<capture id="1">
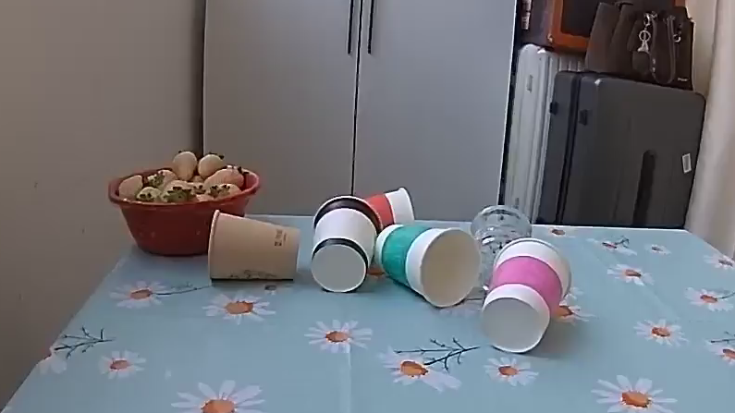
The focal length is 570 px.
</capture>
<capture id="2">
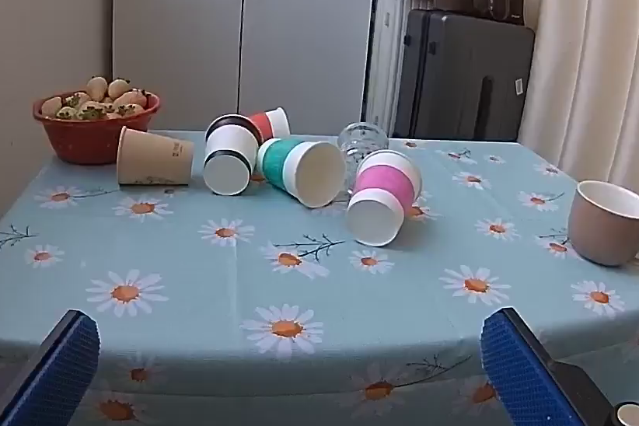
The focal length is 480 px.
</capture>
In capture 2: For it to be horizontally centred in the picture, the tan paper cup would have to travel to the right.
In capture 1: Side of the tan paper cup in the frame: left.
